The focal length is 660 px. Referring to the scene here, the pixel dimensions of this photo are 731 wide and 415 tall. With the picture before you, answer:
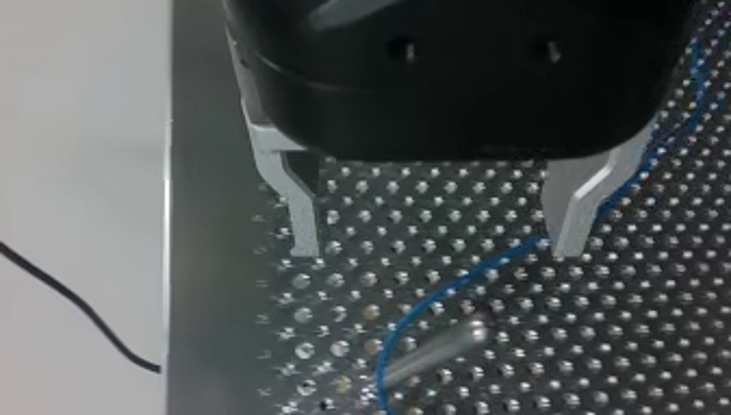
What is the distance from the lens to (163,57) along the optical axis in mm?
420

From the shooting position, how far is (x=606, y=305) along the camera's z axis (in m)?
0.433

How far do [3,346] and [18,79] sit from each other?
0.510 feet

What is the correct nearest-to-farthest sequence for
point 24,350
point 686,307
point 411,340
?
point 24,350, point 411,340, point 686,307

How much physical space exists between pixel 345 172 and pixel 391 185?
0.030 m

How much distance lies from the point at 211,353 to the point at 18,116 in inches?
6.92

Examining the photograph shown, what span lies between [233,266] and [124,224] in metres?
0.064

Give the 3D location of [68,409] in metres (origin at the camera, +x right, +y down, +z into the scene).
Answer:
(-0.149, 0.102, 0.336)

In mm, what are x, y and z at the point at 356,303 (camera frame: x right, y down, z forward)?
(-5, 56, 388)

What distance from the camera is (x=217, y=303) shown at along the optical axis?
0.369 meters

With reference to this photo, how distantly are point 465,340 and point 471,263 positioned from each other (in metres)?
0.184

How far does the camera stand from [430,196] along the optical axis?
0.425 metres

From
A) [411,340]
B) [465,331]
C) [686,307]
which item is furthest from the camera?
[686,307]

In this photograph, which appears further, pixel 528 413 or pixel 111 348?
pixel 528 413

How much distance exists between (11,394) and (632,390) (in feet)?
1.160

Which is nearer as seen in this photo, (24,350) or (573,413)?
(24,350)

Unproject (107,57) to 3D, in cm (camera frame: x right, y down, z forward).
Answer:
(-15.7, -9.1, 41.1)

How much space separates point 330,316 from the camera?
1.250 ft

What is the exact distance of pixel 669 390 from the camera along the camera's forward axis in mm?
417

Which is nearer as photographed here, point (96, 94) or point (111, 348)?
point (111, 348)

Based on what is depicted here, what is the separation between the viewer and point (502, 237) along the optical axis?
0.425 meters

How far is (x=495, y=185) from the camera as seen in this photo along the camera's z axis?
440 millimetres

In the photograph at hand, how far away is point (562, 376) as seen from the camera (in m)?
0.402
